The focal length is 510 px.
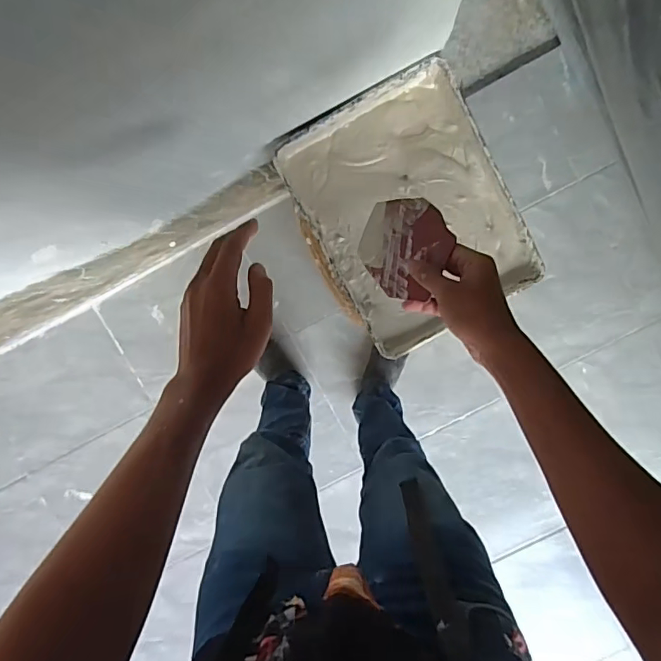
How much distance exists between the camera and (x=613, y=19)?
70.7 centimetres

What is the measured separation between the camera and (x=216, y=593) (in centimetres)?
58.7

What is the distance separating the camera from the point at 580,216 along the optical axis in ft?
3.82

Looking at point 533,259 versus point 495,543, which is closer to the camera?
point 533,259

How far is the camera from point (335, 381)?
4.190 ft

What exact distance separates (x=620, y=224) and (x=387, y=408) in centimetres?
71.7

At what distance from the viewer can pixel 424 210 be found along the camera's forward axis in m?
0.48

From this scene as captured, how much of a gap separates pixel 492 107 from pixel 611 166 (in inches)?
12.25

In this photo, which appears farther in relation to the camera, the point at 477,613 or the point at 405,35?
the point at 405,35

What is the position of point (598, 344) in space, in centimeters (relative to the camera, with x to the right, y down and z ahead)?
(66.8, 3.3, 122.3)

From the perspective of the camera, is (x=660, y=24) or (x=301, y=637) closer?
(x=301, y=637)

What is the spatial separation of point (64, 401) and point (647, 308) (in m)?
1.48

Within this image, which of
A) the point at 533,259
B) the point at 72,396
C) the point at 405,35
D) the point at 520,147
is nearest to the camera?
the point at 405,35

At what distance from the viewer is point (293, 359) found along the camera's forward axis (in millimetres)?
1289

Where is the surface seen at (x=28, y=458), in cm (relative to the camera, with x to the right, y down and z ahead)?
(-75.9, 32.2, 134.5)

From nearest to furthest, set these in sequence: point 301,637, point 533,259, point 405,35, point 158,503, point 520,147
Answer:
1. point 158,503
2. point 301,637
3. point 405,35
4. point 533,259
5. point 520,147

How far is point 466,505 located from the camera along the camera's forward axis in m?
1.28

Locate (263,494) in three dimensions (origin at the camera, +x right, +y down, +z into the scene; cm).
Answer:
(-9.0, 22.6, 71.4)

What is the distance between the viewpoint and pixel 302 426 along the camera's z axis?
3.267ft

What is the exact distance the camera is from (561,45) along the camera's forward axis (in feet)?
3.57

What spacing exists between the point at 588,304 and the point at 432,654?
1029 mm

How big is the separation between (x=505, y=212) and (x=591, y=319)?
633 millimetres

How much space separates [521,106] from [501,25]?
0.19 m
